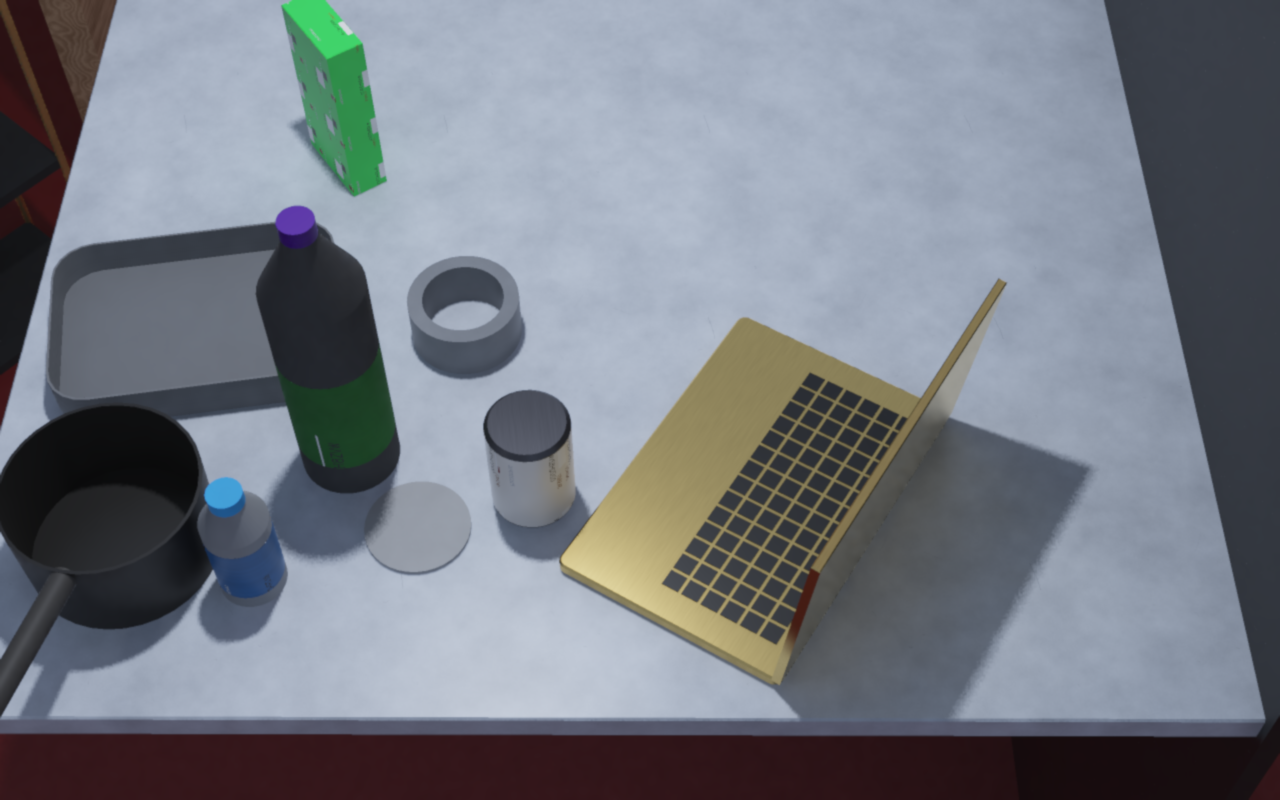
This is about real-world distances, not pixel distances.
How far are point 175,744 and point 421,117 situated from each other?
1.063 m

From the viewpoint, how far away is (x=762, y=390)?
1.607 metres

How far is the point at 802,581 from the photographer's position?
148.7 cm

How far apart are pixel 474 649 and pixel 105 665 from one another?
0.306m

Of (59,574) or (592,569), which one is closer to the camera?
(59,574)

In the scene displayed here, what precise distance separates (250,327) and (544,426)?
14.35 inches

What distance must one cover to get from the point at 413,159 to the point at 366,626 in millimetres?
542

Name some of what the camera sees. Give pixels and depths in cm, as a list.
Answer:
- tray (164, 322): 167.0 cm
- bottle (241, 544): 141.6 cm

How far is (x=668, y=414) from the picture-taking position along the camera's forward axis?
5.223 feet

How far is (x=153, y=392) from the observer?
1577 mm

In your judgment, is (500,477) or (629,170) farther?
(629,170)

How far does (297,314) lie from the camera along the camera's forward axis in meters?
1.365

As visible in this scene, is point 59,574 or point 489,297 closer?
point 59,574

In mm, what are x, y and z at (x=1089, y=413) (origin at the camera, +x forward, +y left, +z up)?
(1605, -411, -12)

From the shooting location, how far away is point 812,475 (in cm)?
155.2

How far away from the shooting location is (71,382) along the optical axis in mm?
1629

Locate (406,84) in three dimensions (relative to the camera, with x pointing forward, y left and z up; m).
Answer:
(1.865, 0.248, 0.335)

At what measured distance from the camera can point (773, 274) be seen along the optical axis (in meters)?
1.705
